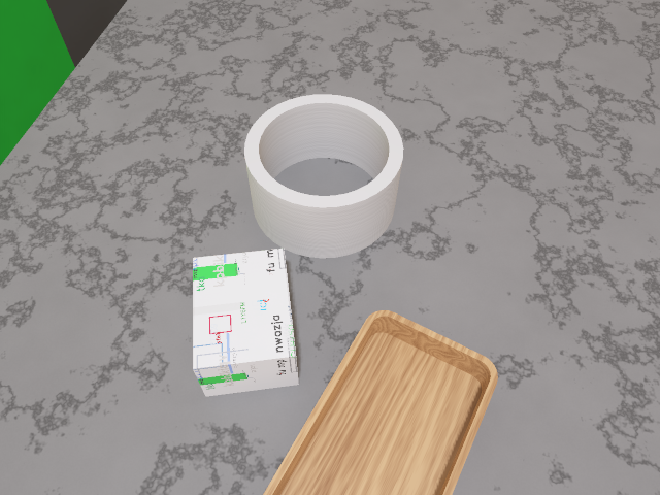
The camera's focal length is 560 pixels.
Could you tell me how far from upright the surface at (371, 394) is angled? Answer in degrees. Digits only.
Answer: 90
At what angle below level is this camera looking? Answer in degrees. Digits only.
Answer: 55
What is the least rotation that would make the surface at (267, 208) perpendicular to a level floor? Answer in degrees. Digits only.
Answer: 0
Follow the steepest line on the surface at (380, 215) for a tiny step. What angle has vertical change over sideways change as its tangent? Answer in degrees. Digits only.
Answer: 90
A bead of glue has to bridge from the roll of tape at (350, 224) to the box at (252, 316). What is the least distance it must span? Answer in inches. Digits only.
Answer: 0.8
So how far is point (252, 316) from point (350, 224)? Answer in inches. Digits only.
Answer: 3.1
